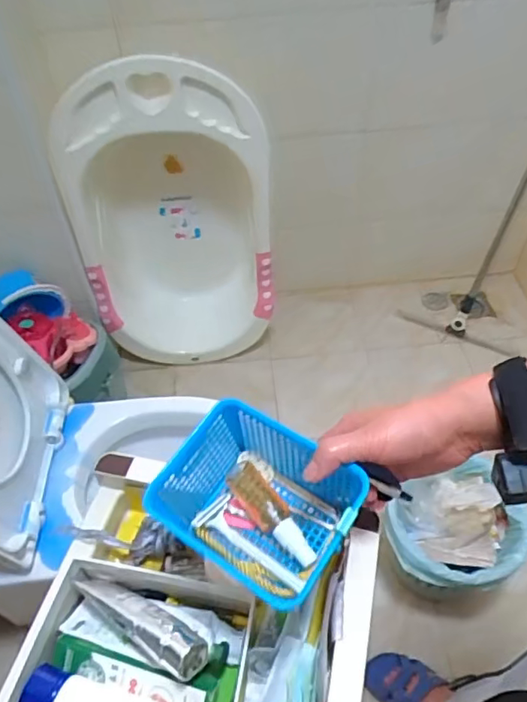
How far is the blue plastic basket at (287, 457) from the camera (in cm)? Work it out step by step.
Endpoints: (185, 441), (336, 551)
Real size: about 15.1 cm
Apparent size = sqrt((336 - 185)^2 + (551 - 441)^2) = 187 px
Focal length: about 540 px
Distance from the camera = focal length * real size / apparent size = 540 * 15.1 / 187 = 43.6 cm
